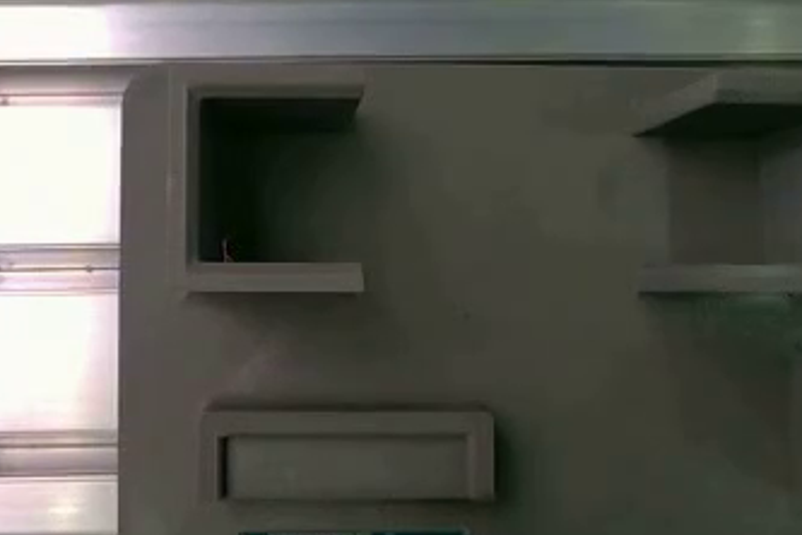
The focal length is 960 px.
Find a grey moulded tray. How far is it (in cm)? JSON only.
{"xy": [771, 165], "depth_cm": 19.4}
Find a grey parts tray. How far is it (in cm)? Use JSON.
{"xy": [487, 193], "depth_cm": 20.1}
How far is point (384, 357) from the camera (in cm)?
19.9
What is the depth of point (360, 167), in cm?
20.1
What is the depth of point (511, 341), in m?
0.200
